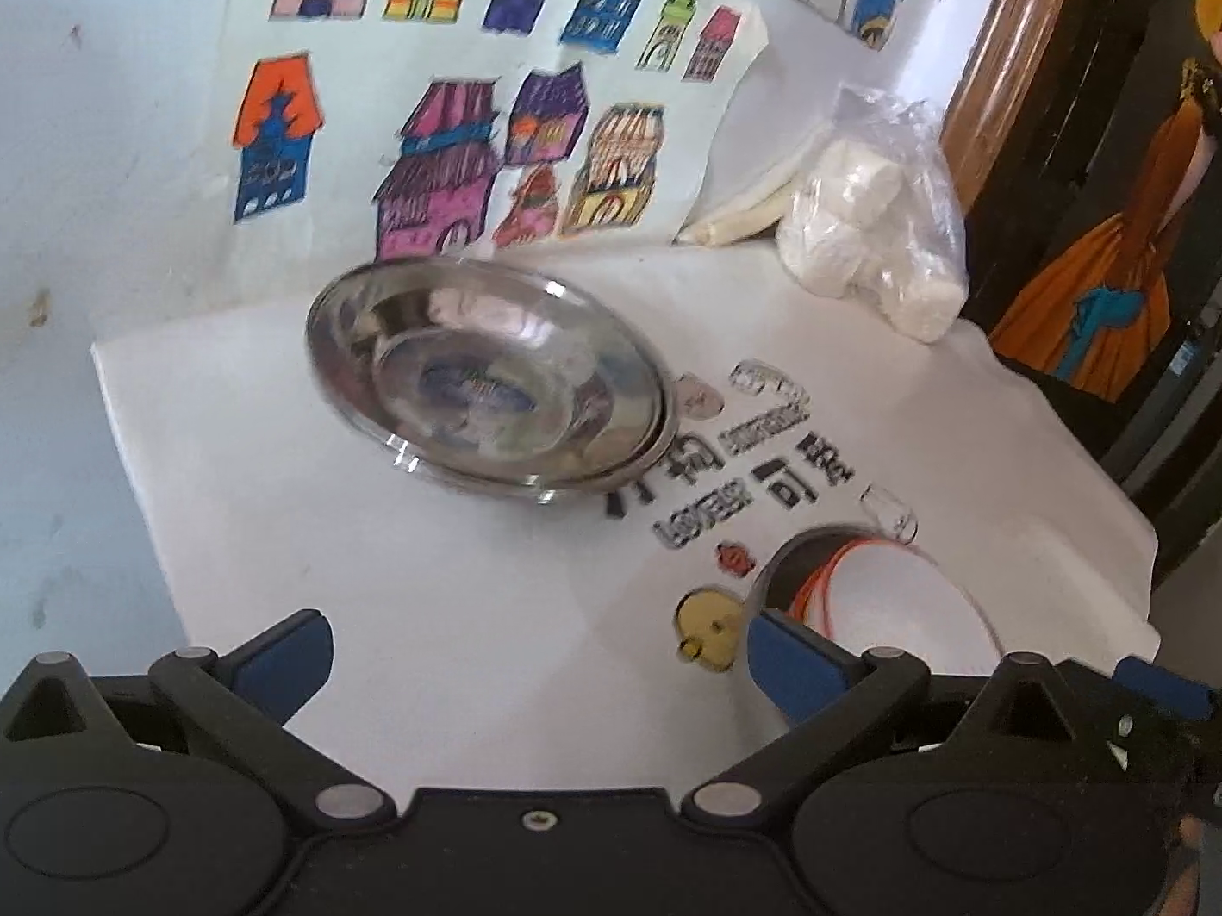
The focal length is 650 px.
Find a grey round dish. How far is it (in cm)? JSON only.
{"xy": [496, 377], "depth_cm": 30.3}
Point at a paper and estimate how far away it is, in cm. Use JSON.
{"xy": [453, 62], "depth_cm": 27.8}
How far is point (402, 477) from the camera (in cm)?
25.5
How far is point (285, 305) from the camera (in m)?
0.305
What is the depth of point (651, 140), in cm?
41.3
